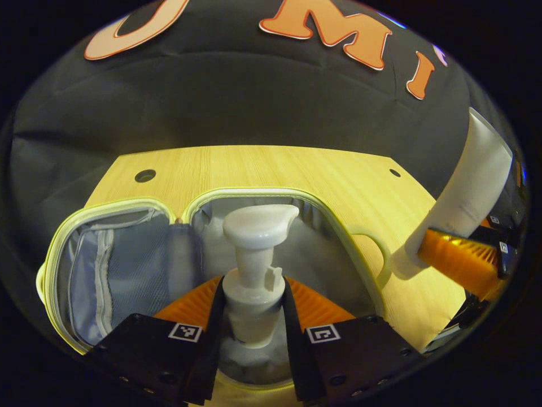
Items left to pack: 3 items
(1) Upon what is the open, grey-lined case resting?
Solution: On a light wooden table.
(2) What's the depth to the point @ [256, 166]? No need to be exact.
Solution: 48 cm
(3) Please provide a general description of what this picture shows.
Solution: A gripper holds a white pump bottle over an open, grey-lined case on a light wooden table, with a second gripper at the right and orange letters on a dark cloth behind.
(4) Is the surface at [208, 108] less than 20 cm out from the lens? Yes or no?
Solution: No
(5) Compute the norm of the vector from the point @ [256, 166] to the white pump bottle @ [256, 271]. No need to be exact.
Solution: 42 cm
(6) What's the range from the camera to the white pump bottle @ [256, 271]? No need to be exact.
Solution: 9 cm
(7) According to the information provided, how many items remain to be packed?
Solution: 3 items
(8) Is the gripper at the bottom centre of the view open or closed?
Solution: The gripper is closed around an object.
